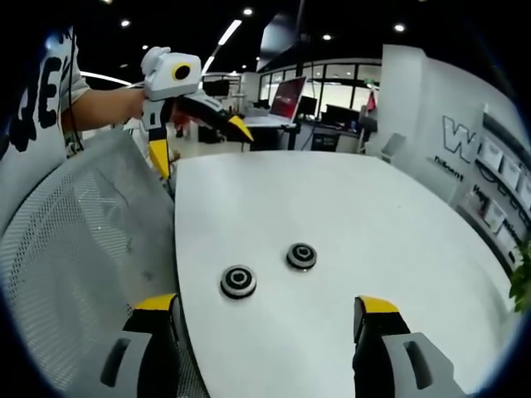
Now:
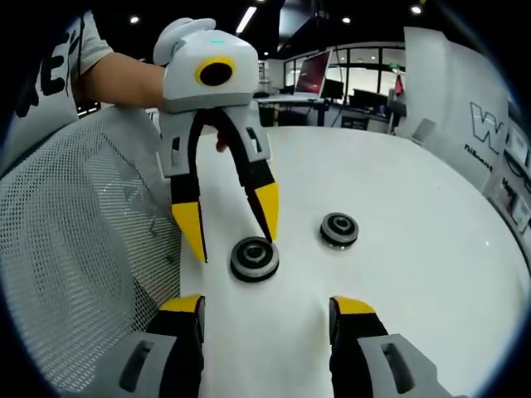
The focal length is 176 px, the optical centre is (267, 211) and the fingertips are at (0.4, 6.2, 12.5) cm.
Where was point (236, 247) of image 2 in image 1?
[225, 272]
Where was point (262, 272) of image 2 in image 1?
[245, 291]
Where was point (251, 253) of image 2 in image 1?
[236, 277]
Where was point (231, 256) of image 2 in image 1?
[221, 280]
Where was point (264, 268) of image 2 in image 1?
[246, 288]
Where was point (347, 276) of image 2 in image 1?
[309, 291]
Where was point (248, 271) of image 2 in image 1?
[234, 291]
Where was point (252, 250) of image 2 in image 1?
[237, 276]
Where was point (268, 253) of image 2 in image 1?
[248, 277]
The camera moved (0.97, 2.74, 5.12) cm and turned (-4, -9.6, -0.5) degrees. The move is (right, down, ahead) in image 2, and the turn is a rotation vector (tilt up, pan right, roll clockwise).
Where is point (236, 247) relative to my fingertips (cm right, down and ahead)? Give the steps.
In image 1: (225, 272)
Lens distortion: too large to triangulate
Depth by eye ≈ 15.5 cm
Right of the camera = (x − centre x) × depth / focal length = (236 − 267) × 15.5 / 176 = -2.7 cm
Down from the camera = (y − centre y) × depth / focal length = (247 − 211) × 15.5 / 176 = 3.2 cm
Offset = (right, down, depth) − fingertips = (-2.7, 3.2, 15.5) − (0.4, 6.2, 12.5) = (-3.1, -3.0, 3.0) cm
Is that point where the fingertips would close? no
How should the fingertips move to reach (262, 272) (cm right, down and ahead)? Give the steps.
In image 1: (245, 291)
Lens distortion: too large to triangulate
Depth by eye ≈ 13.6 cm
Right of the camera ≈ -0.4 cm
Down from the camera ≈ 4.9 cm
Offset = (right, down, depth) − fingertips = (-0.4, 4.9, 13.6) − (0.4, 6.2, 12.5) = (-0.8, -1.3, 1.1) cm
Is that point where the fingertips would close? maybe
